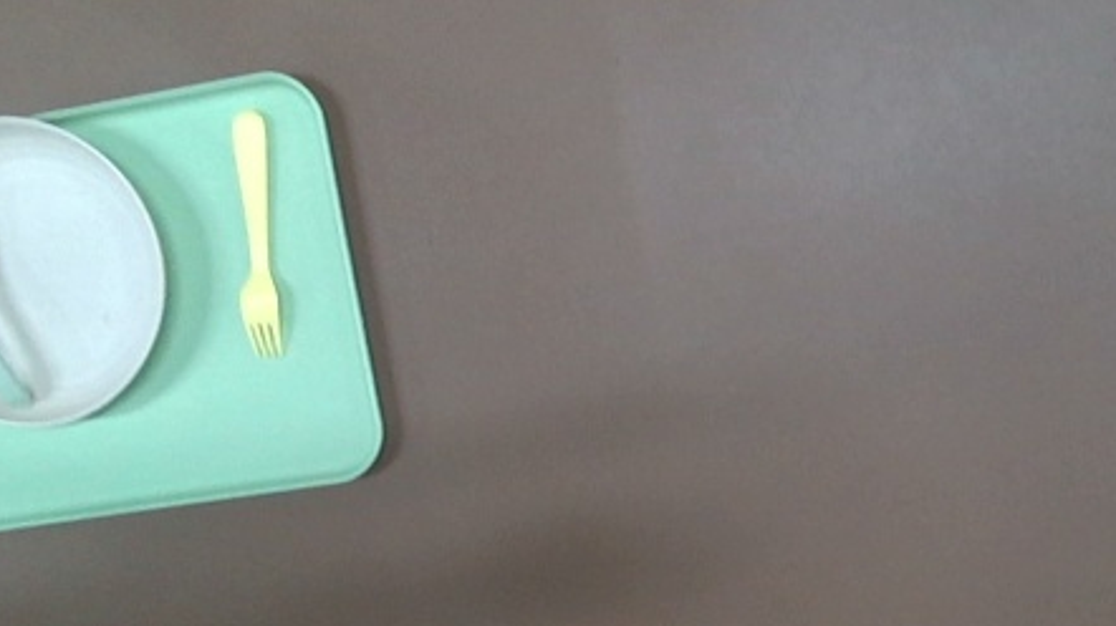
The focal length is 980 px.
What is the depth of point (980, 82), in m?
0.582
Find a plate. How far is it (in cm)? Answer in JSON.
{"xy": [64, 236], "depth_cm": 63.8}
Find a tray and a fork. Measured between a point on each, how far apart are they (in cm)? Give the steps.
Tray: pixel (215, 422), depth ≈ 64.6 cm
Fork: pixel (248, 135), depth ≈ 61.7 cm
Difference in the image plane ≈ 18.8 cm
Depth difference = 64.6 - 61.7 = 2.9 cm
Distance = √(difference in the image plane² + depth difference²) = √(18.8² + 2.9²) = 19.0 cm
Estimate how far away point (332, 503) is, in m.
0.650
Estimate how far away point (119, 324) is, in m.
0.643
